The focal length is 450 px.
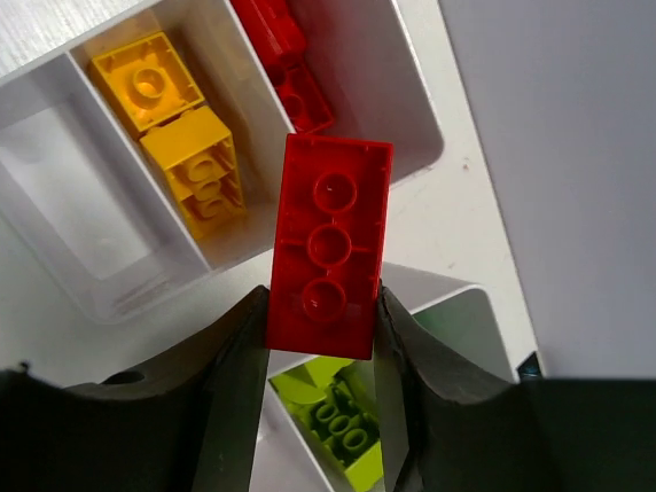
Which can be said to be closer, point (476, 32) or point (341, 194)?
point (341, 194)

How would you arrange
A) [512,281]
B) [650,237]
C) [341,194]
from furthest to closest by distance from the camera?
[512,281] > [650,237] > [341,194]

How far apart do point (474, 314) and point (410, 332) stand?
125 millimetres

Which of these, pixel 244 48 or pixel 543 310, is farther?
pixel 543 310

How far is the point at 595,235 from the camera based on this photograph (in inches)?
12.78

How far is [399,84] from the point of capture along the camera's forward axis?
0.175m

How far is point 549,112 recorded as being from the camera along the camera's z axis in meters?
0.305

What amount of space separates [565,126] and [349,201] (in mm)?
239

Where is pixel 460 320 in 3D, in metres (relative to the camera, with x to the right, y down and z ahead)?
(0.067, 0.038, 0.227)

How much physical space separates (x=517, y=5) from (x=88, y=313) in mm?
304

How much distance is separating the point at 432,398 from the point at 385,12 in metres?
0.144

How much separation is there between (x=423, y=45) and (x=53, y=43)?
0.235 m

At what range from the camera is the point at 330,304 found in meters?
0.132

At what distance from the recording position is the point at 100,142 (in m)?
0.233

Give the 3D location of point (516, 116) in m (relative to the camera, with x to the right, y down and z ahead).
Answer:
(0.140, -0.096, 0.328)

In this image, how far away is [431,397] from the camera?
0.061 meters

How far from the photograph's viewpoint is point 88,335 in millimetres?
247

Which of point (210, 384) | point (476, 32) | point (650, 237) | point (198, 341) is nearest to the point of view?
point (210, 384)

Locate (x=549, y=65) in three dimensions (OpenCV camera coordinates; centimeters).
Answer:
(14.6, -11.8, 28.8)

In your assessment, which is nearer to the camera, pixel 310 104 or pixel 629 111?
pixel 310 104

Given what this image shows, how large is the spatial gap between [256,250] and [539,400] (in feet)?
0.506

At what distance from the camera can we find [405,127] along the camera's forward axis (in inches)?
7.30

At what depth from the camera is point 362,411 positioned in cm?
25.5
